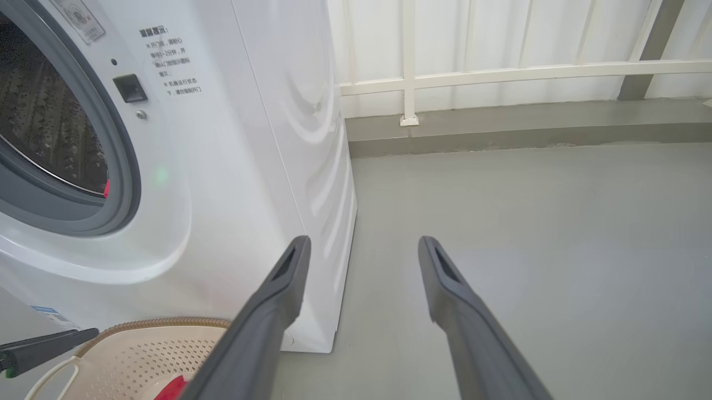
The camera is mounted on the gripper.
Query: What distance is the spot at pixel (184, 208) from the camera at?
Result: ~11.6 in.
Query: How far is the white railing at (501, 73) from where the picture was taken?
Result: ~34.8 in.
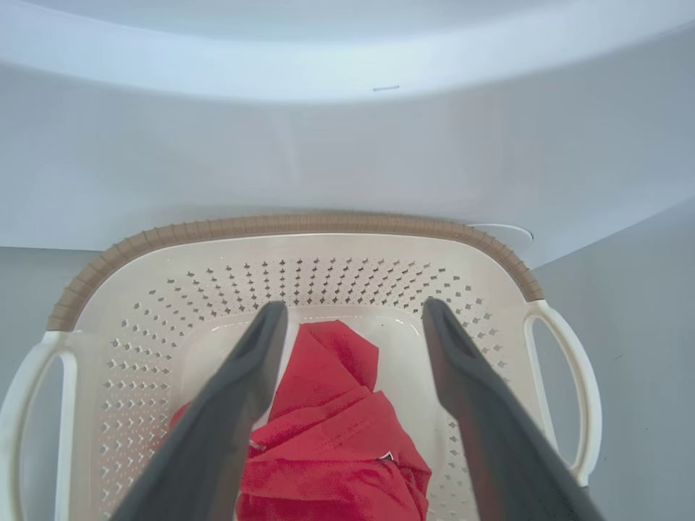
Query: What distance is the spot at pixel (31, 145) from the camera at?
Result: ~6.1 in.
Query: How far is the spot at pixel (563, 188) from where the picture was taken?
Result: ~8.2 in.
